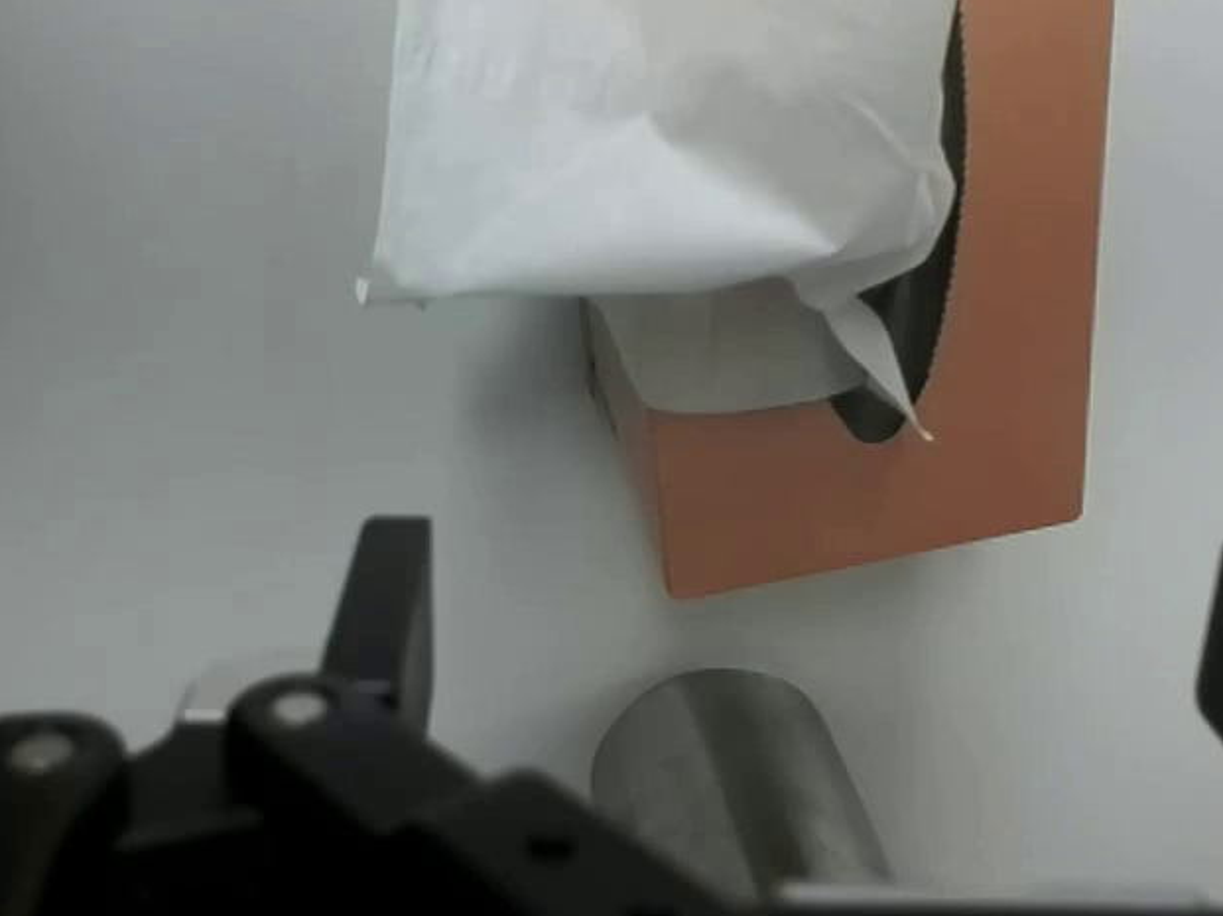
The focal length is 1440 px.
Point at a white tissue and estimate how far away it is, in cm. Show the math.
Location: (666, 71)
Edges: (391, 116), (938, 135)
Apparent span = √((938 − 391)² + (135 − 116)²) = 547 px
True span ≈ 9.7 cm
Distance from the camera = focal length × true span ÷ apparent span = 1440 × 9.7 ÷ 547 = 25.5 cm
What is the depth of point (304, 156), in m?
0.438
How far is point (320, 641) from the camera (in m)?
0.522
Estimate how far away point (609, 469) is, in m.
0.507
